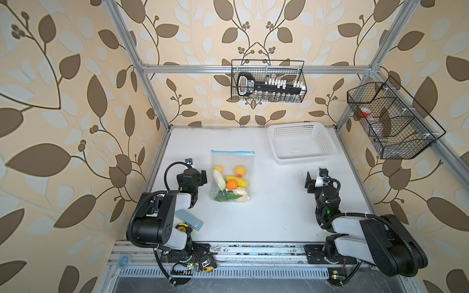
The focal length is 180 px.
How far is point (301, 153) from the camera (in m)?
1.095
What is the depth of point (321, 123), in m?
1.111
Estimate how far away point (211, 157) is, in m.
1.069
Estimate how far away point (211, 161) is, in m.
1.057
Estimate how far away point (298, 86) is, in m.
0.838
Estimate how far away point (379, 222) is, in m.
0.495
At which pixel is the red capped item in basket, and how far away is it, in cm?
(366, 111), 82.0 cm
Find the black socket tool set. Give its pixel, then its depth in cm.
(247, 85), 85.6 cm
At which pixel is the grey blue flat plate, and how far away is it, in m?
(185, 216), 0.854 m
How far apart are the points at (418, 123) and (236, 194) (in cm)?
76.9
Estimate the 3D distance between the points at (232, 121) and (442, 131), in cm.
97.7
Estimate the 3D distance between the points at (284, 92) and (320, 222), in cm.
58.9
